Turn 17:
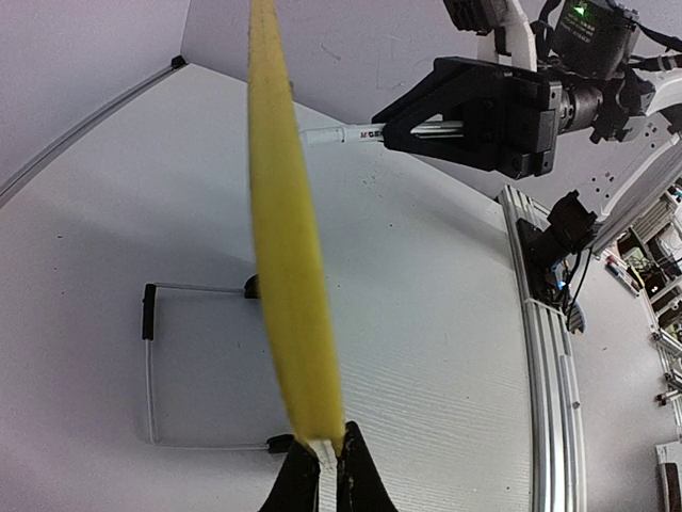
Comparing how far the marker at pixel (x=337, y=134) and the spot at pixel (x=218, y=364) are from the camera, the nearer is the marker at pixel (x=337, y=134).
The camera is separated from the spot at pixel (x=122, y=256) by 33.3 centimeters.
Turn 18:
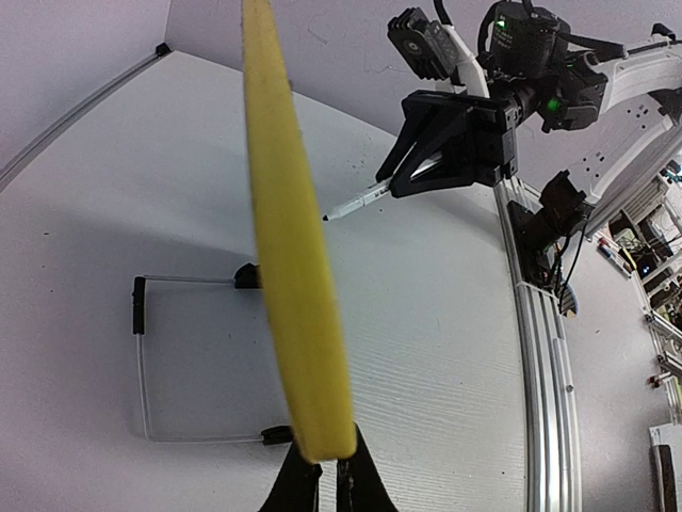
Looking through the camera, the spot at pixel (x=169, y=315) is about 31.2 centimeters away.
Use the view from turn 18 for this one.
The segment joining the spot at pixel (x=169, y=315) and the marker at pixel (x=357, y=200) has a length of 20.4 centimeters.
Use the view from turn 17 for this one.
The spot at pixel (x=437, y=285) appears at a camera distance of 47.2 centimeters.
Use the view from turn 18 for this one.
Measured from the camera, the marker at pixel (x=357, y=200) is 24.5 centimeters away.
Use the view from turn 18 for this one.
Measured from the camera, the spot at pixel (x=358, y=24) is 54.4 centimeters away.
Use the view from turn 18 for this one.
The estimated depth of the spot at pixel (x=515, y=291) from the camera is 51.6 centimeters.
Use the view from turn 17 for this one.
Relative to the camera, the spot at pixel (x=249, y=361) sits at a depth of 32.1 centimeters.
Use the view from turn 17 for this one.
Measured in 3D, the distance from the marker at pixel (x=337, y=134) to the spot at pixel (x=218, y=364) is 22.9 centimeters.
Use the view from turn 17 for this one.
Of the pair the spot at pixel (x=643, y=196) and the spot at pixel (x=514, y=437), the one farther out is the spot at pixel (x=643, y=196).
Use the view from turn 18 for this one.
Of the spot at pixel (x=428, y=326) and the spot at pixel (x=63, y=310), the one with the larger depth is the spot at pixel (x=428, y=326).
